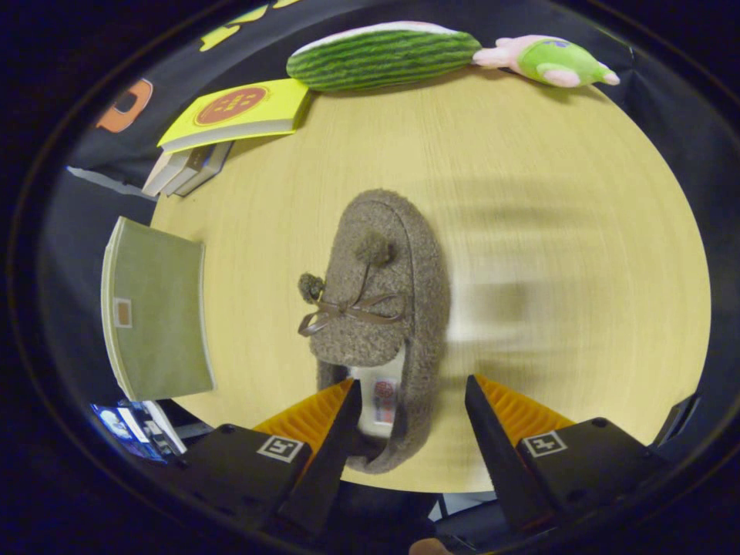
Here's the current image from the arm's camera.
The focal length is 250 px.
The depth gap between the spot at pixel 507,360 and the farther spot at pixel 450,257 is 33mm.
The depth gap between the spot at pixel 286,426 and the farther spot at pixel 449,360 is 77mm.
The depth gap between the spot at pixel 319,445 and the farther spot at pixel 334,421 is 21mm.
The distance from the camera to the spot at pixel 509,391 comes out to 108mm.
